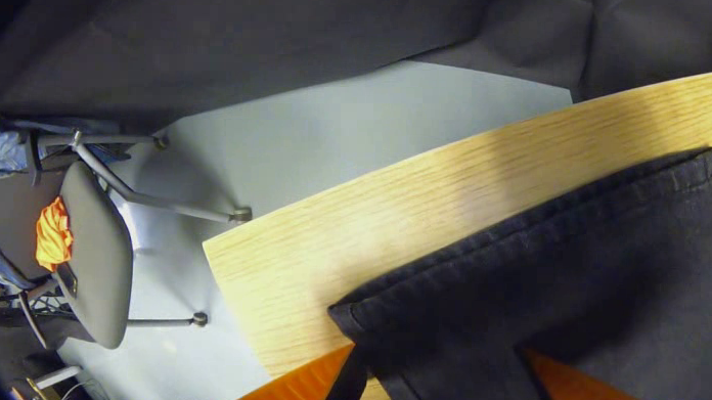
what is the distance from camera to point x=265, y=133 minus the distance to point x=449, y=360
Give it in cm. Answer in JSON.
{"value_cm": 98.1}
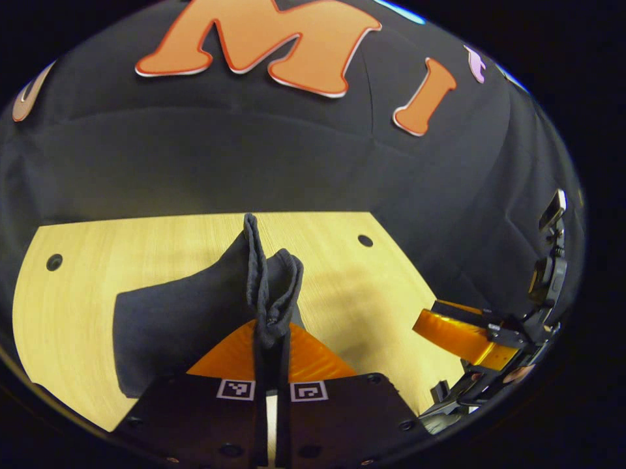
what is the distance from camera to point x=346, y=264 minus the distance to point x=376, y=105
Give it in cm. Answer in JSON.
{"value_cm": 17.3}
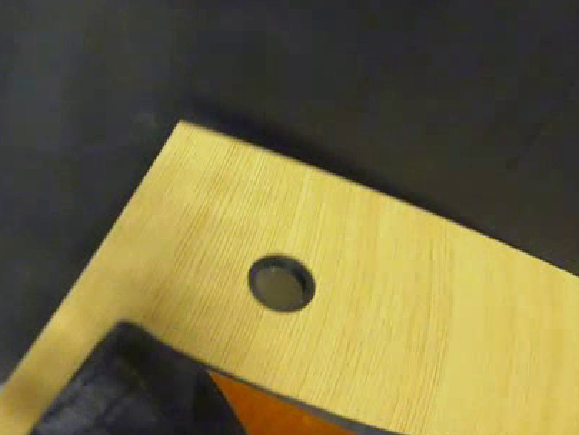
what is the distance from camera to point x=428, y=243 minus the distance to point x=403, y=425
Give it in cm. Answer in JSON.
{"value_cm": 8.6}
